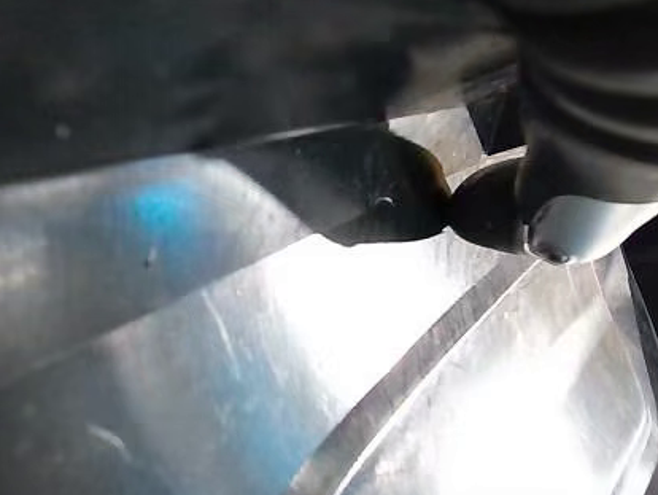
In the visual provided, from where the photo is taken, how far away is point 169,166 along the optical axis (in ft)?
0.257

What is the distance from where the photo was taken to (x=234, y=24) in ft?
0.222

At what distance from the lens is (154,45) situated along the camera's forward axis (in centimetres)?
6.1

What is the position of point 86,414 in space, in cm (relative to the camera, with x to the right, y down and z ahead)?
(-3.2, 2.2, 6.3)

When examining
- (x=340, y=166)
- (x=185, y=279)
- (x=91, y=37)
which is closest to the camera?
(x=91, y=37)

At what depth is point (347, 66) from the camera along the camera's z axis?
9.1 cm

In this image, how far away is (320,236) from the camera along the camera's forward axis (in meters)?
0.092

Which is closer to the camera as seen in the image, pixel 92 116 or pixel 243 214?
pixel 92 116

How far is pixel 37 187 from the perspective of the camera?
0.065 metres

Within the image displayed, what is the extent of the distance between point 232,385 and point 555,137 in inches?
2.44

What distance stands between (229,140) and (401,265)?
0.045 meters

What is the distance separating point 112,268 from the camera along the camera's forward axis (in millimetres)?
71

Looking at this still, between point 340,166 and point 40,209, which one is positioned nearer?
point 40,209

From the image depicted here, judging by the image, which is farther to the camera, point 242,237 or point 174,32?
point 242,237

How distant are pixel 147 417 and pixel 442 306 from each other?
71 mm

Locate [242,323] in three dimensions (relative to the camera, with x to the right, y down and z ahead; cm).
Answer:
(-1.5, 1.3, 8.1)

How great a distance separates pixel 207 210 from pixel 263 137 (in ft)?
0.072

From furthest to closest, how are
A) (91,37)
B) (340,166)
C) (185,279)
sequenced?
(340,166) > (185,279) > (91,37)

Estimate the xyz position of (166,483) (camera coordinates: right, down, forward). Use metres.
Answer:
(-0.023, 0.034, 0.068)

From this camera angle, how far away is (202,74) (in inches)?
2.87

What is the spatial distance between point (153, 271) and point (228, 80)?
0.112 feet

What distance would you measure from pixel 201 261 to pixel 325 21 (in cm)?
4.2

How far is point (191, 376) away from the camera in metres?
0.075
